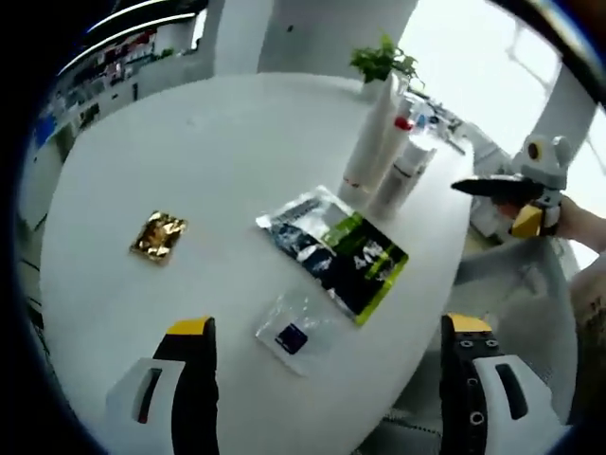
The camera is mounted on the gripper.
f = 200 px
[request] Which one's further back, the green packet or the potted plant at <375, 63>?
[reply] potted plant
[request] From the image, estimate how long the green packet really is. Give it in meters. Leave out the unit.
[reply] 0.159
